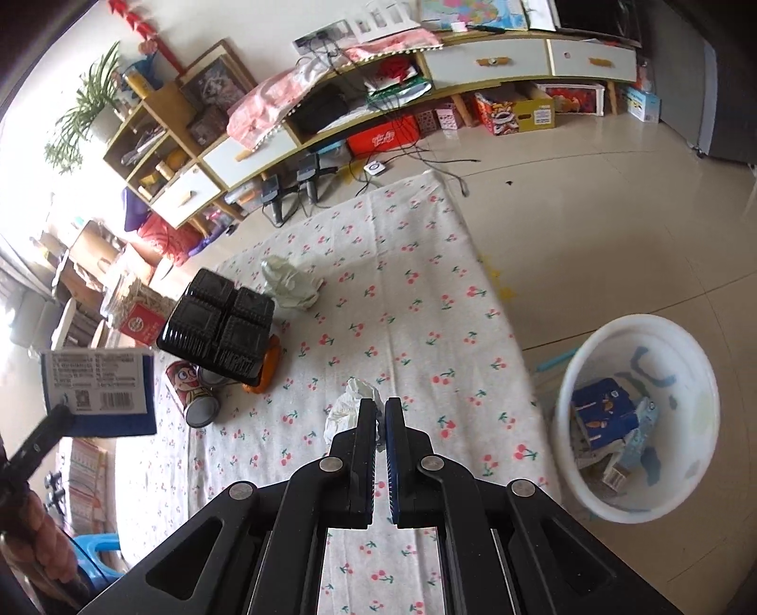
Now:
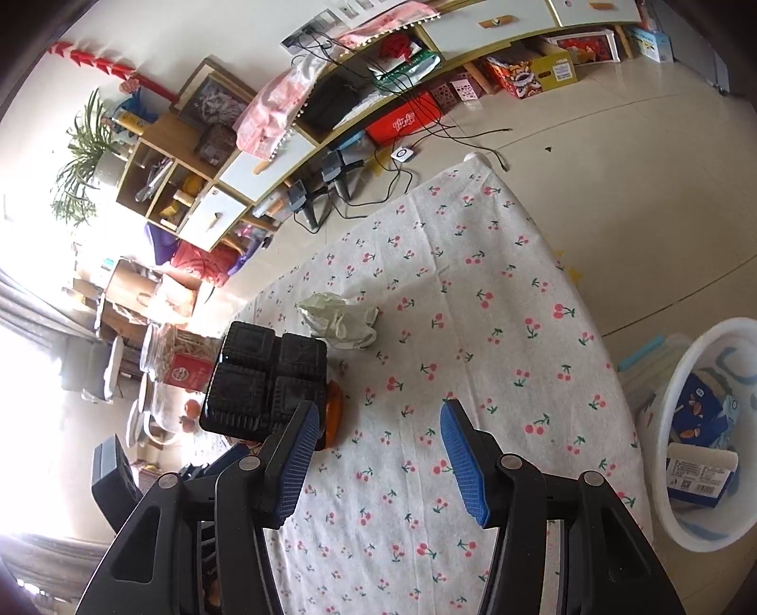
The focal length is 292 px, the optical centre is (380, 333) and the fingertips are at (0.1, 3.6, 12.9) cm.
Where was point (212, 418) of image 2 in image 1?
[168, 340]
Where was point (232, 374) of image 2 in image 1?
[194, 305]
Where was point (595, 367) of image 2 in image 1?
[499, 336]
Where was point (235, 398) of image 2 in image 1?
[193, 323]
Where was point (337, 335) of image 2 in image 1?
[286, 288]
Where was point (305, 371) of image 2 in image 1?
[254, 317]
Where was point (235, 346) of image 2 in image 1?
[201, 285]
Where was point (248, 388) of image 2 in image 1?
[204, 318]
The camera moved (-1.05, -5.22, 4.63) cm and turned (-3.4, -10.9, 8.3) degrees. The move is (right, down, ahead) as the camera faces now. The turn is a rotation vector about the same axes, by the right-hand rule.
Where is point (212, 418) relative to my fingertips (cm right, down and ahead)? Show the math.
In image 1: (168, 340)
Lens distortion: too large to triangulate
Depth ~ 20.0 cm
Right of the camera ~ -13.6 cm
Down from the camera ~ 6.9 cm
Offset = (right, down, depth) - fingertips = (-13.6, 6.9, 20.0) - (0.1, 3.6, 12.9) = (-13.7, 3.3, 7.1) cm
Between the fingers? no
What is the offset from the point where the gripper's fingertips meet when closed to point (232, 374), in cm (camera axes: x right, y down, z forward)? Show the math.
In image 1: (194, 305)
Lens distortion: noticeable, but triangulation still works here
With the camera's turn undone = (194, 305) rotated by (3.4, 10.9, -8.3) degrees = (261, 312)
Parallax in y = 312 - 374 = -62 px
Pixels from centre = 312 - 333 = -21 px
Depth = (focal length * move down - pixels from centre * move ahead) / parallax = (292 * (-5.22) - (-21) * 4.63) / (-62) = (-1524.24 - (-97.23)) / (-62) = -1427.01 / (-62) = 23.0 cm
Right of the camera ~ -13.0 cm
Down from the camera ~ 3.6 cm
Offset = (right, down, depth) - fingertips = (-13.0, 3.6, 23.0) - (0.1, 3.6, 12.9) = (-13.1, 0.0, 10.1) cm
Between the fingers? no
